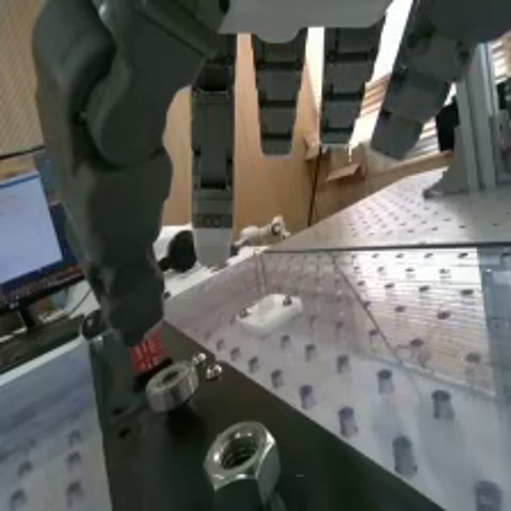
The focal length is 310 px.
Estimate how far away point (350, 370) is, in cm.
14.7
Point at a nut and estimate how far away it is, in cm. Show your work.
Location: (242, 466)
Edge pixels: (206, 466), (279, 466)
Apparent span = 279 − 206 = 73 px
Actual span ≈ 2.0 cm
Distance from the camera = focal length × actual span / apparent span = 310 × 2.0 / 73 = 8.5 cm
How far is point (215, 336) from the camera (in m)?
0.24
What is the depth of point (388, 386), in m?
0.13
